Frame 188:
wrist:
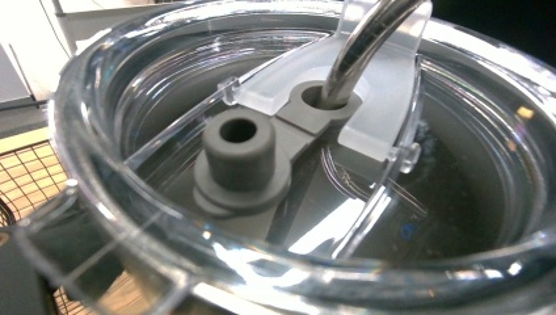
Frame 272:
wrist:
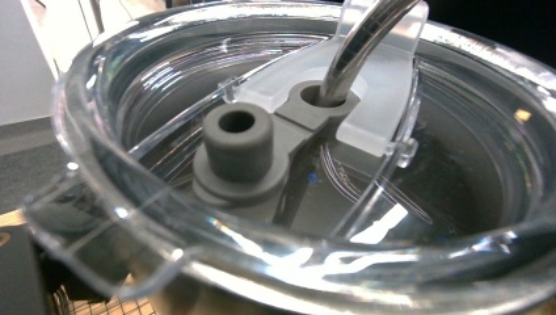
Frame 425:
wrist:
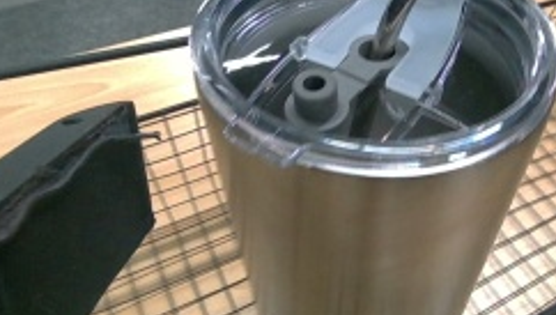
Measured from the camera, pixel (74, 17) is 1386 millimetres away.
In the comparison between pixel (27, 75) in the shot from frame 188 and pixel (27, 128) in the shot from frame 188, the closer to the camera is pixel (27, 128) in the shot from frame 188.
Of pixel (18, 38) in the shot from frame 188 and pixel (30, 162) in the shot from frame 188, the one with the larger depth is pixel (18, 38) in the shot from frame 188.
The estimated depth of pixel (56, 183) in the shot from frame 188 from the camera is 333 millimetres.
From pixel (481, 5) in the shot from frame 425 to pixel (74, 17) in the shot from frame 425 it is 1425 millimetres.
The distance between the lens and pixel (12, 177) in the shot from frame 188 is 333 millimetres.
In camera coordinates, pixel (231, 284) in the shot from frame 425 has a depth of 257 millimetres.
